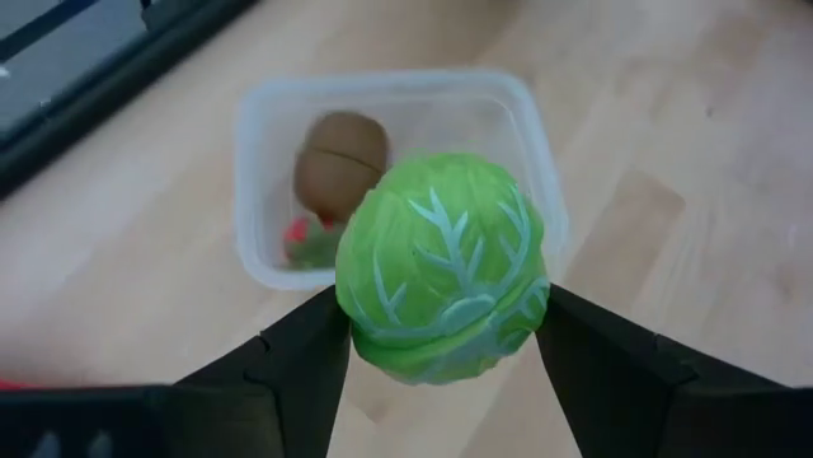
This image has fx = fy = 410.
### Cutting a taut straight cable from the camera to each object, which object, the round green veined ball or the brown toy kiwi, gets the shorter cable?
The round green veined ball

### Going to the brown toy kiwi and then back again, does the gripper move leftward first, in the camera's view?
Yes

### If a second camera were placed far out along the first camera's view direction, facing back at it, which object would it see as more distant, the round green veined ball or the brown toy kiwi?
The round green veined ball

